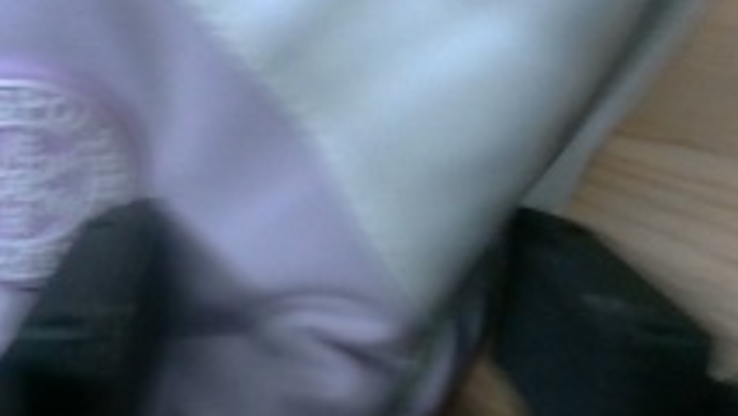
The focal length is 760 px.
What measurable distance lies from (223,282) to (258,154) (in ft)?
0.05

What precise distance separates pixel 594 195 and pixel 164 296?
71 millimetres

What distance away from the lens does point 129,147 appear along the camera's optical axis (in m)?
0.09

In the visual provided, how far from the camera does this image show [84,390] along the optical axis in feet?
0.20

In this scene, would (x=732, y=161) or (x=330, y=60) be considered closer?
(x=330, y=60)

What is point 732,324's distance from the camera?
4.51 inches

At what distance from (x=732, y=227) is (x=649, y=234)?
1.1 cm

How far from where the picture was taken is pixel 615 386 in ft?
0.24

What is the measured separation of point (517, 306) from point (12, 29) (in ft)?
0.22

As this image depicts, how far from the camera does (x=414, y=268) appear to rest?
0.281 ft

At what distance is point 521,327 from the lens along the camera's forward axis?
0.09 metres

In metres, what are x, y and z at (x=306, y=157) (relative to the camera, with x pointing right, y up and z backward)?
(-0.007, 0.006, -0.086)

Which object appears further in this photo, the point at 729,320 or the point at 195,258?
the point at 729,320

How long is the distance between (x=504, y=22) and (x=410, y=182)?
2.1 centimetres

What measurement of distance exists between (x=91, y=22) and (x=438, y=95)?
40mm

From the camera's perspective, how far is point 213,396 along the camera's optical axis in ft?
0.28

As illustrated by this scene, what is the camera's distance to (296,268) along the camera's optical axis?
0.09 meters

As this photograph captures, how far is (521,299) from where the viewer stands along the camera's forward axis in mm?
90

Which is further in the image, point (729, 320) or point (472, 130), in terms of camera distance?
point (729, 320)

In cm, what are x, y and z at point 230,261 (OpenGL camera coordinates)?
(-1.6, -0.6, -8.7)

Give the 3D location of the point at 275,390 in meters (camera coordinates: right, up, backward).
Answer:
(-0.011, -0.020, -0.083)
